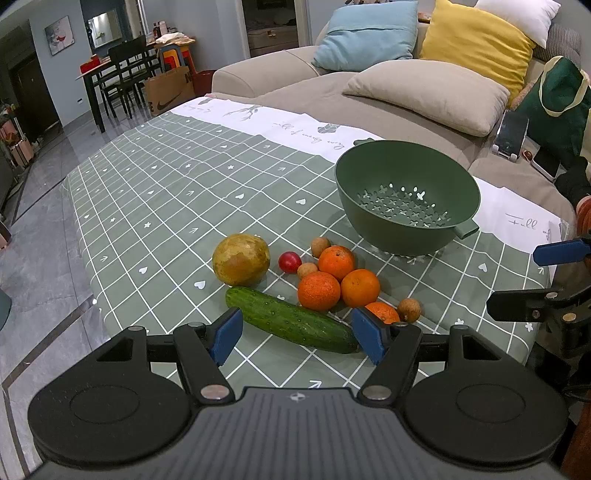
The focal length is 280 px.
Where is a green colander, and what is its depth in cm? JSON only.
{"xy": [407, 197], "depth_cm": 41.3}
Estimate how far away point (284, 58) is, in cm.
98.1
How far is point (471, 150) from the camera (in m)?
0.543
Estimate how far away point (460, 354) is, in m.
0.070
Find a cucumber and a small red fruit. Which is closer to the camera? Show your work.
Cucumber: pixel (300, 325), depth ≈ 25.5 cm
Small red fruit: pixel (290, 260), depth ≈ 32.4 cm
Compare the depths: 25.5 < 32.4
Answer: cucumber
